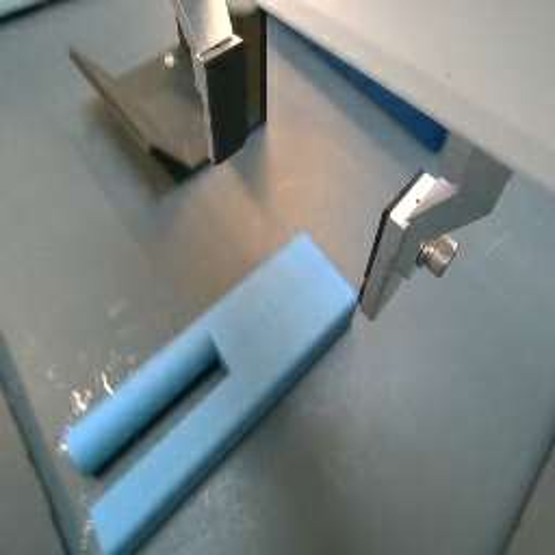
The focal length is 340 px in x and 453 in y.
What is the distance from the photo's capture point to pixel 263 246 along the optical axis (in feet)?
0.758

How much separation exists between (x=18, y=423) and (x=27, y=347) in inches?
1.35

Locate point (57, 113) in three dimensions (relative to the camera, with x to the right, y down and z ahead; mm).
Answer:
(-185, -108, 292)

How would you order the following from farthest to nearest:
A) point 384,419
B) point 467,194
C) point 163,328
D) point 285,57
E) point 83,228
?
point 285,57 > point 83,228 > point 163,328 > point 384,419 > point 467,194

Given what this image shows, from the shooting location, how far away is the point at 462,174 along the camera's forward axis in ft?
0.294

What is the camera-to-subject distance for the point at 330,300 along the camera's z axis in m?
0.189

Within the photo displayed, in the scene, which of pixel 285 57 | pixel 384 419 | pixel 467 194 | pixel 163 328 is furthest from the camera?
pixel 285 57

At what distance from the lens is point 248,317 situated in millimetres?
184

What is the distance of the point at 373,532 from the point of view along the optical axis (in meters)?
0.158

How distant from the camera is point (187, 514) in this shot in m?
0.159

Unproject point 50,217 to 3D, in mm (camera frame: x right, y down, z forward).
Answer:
(-156, -33, 239)

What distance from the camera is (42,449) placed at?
0.171 metres

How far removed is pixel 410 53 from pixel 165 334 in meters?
0.172

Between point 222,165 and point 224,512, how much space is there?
18.4 cm

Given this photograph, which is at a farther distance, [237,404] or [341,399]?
[341,399]

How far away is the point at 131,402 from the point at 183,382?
0.026 m

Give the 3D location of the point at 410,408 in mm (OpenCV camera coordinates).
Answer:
(76, 53, 184)

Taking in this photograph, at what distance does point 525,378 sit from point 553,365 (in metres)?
0.020

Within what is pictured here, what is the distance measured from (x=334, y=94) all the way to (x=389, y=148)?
0.224 ft

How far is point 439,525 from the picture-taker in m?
0.159

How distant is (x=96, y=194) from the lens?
0.250 meters

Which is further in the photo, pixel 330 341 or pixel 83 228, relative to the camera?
pixel 83 228

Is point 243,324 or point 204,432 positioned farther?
point 243,324
